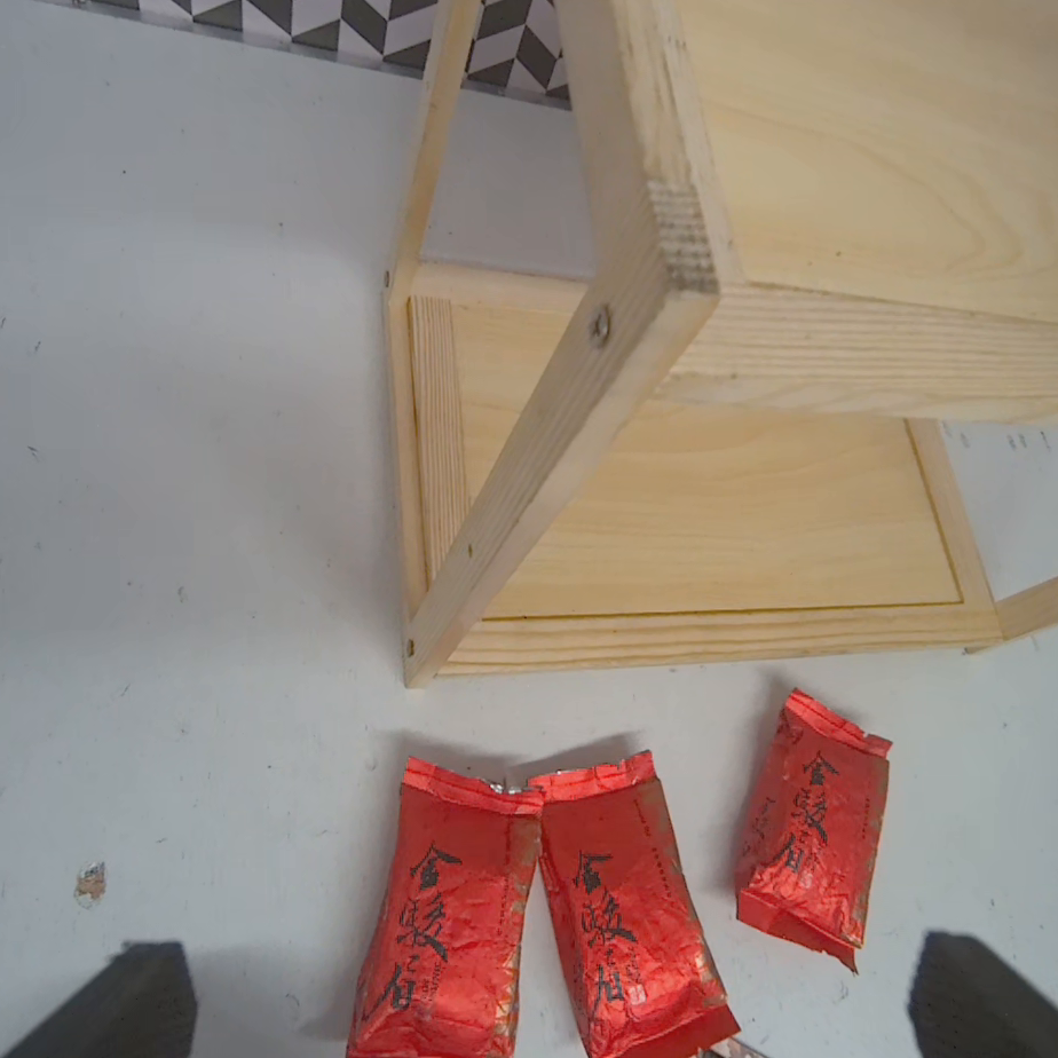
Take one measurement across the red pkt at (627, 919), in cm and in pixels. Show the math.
Real size: about 5.2 cm
Edges: (557, 942), (690, 899)
Apparent size = sqrt((690 - 557)^2 + (942 - 899)^2) = 140 px
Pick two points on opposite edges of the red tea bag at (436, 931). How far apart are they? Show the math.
Real size: about 4.9 cm
Edges: (377, 924), (519, 941)
Apparent size = sqrt((519 - 377)^2 + (941 - 924)^2) = 143 px
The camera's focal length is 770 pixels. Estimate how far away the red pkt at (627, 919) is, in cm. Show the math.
Distance = focal length * real size / apparent size = 770 * 5.2 / 140 = 28.6 cm
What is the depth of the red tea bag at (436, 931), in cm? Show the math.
Distance = focal length * real size / apparent size = 770 * 4.9 / 143 = 26.4 cm
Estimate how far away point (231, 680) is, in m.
0.29
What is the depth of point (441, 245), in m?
0.39
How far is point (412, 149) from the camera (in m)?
0.29
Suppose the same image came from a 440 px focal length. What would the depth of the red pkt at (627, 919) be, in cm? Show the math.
Distance = focal length * real size / apparent size = 440 * 5.2 / 140 = 16.3 cm
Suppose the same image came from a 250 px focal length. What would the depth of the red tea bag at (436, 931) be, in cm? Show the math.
Distance = focal length * real size / apparent size = 250 * 4.9 / 143 = 8.6 cm
